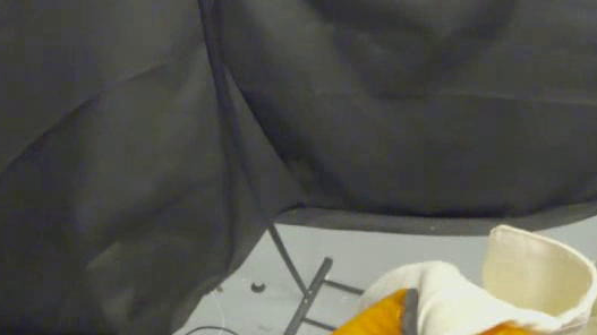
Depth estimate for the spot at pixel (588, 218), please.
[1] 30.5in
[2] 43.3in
[1] 30.5in
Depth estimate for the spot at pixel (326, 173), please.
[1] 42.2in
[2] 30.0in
[1] 42.2in
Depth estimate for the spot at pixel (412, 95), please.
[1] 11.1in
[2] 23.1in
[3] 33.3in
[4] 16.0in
[3] 33.3in
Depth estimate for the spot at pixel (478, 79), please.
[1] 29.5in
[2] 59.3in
[1] 29.5in
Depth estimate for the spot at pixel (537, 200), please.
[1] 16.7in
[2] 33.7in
[2] 33.7in
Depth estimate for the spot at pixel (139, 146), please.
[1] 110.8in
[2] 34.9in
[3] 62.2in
[2] 34.9in
